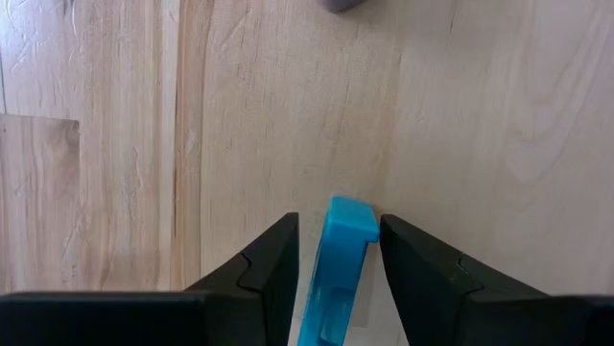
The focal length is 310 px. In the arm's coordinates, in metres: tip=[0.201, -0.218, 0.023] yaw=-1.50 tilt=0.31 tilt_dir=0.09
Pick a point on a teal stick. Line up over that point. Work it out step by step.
Teal stick: pixel (338, 259)
Where the gripper would land: (338, 230)
Gap right in the image ≈ -0.001 m
Gap up in the image ≈ -0.005 m
Image right, in the arm's axes = (cos(yaw), sin(yaw)) = (cos(-1.50), sin(-1.50)) = (0.071, -0.997)
Image up, in the arm's axes = (-sin(yaw), cos(yaw)) = (0.997, 0.071)
Move = gap right · image right + gap up · image up = -0.001 · (0.071, -0.997) + (-0.005) · (0.997, 0.071) = (-0.005, 0.001) m
New position = tip + move = (0.201, -0.218) + (-0.005, 0.001) = (0.196, -0.217) m
Distance to move = √((-0.005)² + 0.001²) = 0.005 m
Lined up before moving (within 0.02 m)? 0.005 < 0.02, so yes
